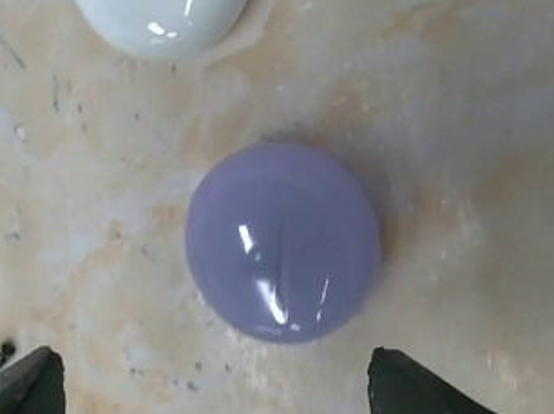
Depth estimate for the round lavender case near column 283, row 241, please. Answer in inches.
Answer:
6.5in
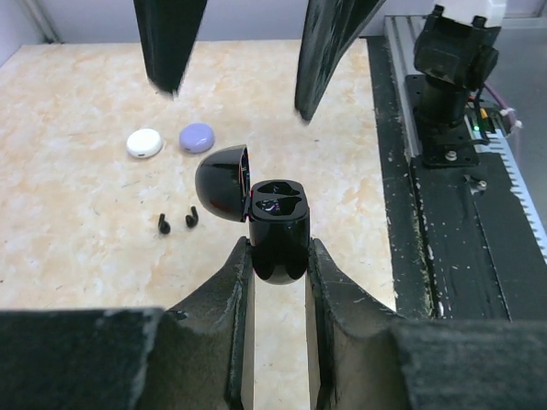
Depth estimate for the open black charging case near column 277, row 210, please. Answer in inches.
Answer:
5.2in
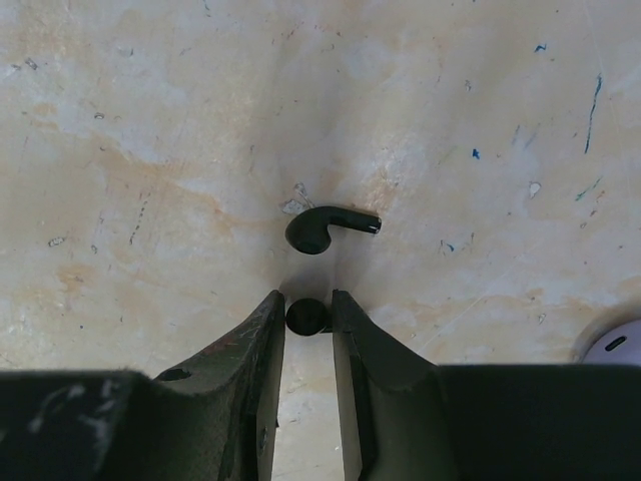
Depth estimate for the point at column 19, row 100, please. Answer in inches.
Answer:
4.7in
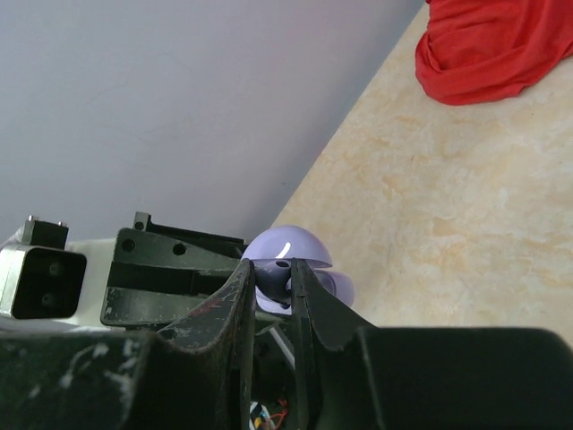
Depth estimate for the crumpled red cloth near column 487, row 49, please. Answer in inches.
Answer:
19.1in
